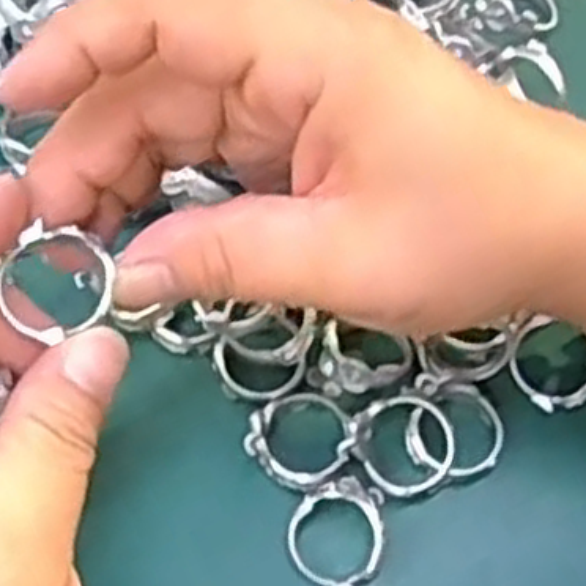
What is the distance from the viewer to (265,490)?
304 millimetres

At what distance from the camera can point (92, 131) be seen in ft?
0.798

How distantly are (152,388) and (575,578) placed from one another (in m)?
0.122

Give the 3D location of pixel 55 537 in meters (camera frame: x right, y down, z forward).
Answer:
(-0.047, 0.048, 0.223)

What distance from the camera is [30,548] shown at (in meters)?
0.218

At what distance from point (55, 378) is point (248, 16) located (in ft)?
0.275

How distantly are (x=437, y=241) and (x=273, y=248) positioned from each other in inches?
1.33

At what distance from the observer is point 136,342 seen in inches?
12.38

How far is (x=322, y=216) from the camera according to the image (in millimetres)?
230

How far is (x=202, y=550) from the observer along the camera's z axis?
30.0 cm

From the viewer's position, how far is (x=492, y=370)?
1.028ft

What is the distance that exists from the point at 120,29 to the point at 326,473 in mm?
133

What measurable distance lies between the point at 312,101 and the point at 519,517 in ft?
0.452

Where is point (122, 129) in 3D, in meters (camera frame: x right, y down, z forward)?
(-0.037, -0.036, 0.243)

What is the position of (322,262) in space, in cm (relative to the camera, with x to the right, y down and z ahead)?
(0.6, -0.6, 23.0)

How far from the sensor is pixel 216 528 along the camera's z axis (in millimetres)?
302

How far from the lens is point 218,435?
309 mm

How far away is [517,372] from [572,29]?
0.121m

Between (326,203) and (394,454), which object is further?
(394,454)

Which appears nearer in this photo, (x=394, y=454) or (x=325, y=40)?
(x=325, y=40)
